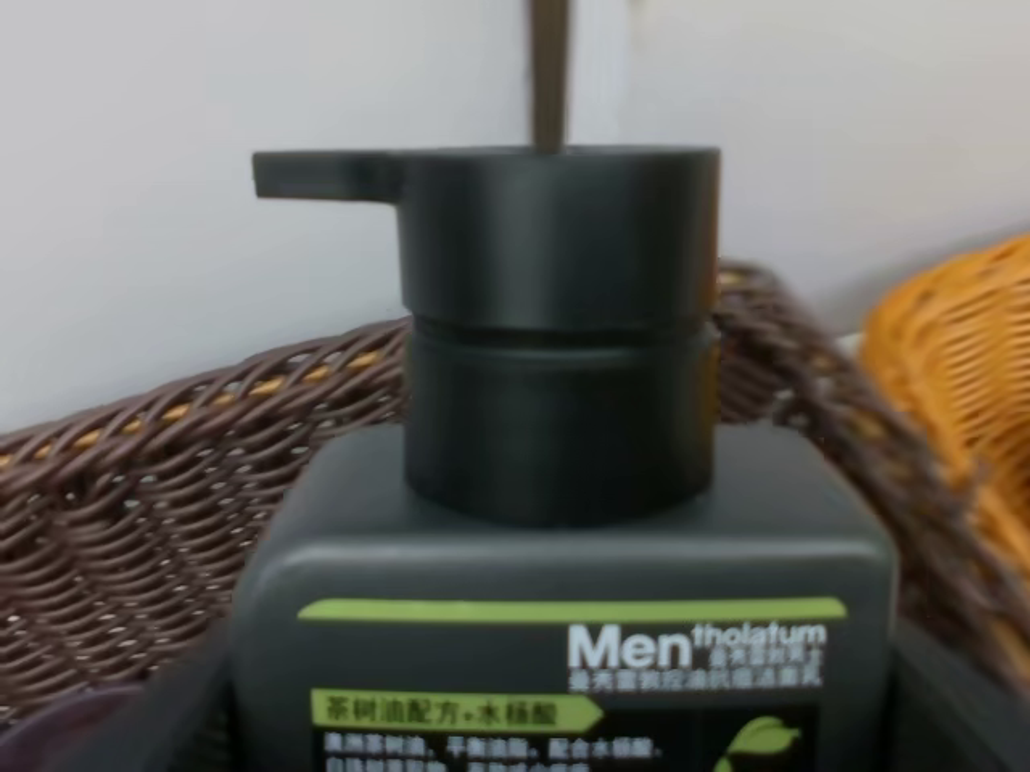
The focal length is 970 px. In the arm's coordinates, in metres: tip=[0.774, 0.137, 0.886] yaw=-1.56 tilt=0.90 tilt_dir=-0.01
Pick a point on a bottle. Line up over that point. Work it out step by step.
Bottle: at (564, 529)
Going straight down, the gripper lands at: (550, 630)
Gap right in the image ≈ 0.000 m
Gap up in the image ≈ 0.001 m
Image right, in the arm's axes = (cos(yaw), sin(yaw)) = (cos(-1.56), sin(-1.56)) = (0.011, -1.000)
Image up, in the arm's axes = (-sin(yaw), cos(yaw)) = (1.000, 0.011)
Move = gap right × image right + gap up × image up = 0.000 × (0.011, -1.000) + 0.001 × (1.000, 0.011) = (0.001, 0.000) m
Target = tip + move = (0.774, 0.137) + (0.001, 0.000) = (0.775, 0.137) m
Distance to move = √(0.001² + 0.000²) = 0.001 m
Lined up already (within 0.02 m)? 0.001 < 0.02, so yes
